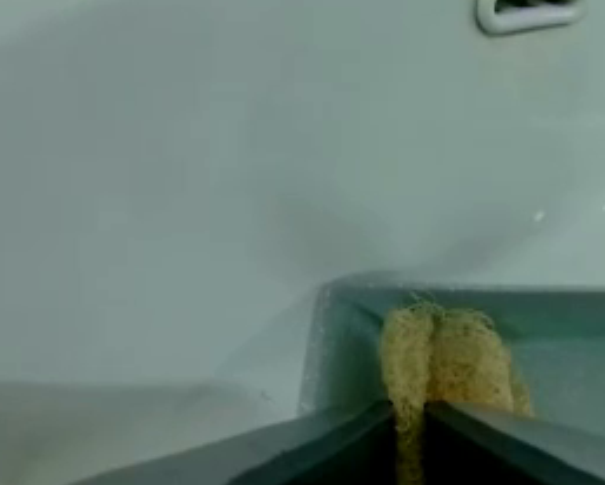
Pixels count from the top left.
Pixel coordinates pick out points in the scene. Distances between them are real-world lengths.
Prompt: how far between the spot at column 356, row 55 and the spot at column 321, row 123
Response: 0.021 m

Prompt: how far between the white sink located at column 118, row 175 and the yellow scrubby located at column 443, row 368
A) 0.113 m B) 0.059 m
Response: A

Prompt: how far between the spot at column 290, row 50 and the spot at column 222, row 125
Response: 0.025 m

